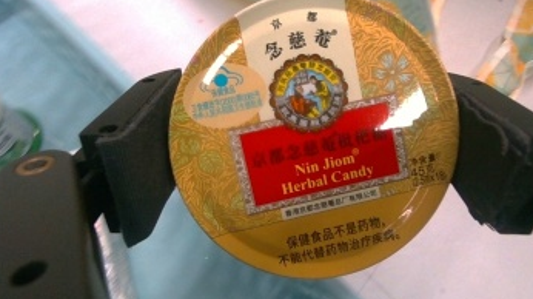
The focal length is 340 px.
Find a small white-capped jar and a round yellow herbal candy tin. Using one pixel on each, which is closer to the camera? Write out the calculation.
Small white-capped jar: at (0, 134), depth ≈ 15.7 cm
Round yellow herbal candy tin: at (313, 124), depth ≈ 8.1 cm
Comparison: 8.1 < 15.7
Closer to the camera: round yellow herbal candy tin
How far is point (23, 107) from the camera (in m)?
0.20
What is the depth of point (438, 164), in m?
0.08
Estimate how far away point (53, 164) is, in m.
0.07
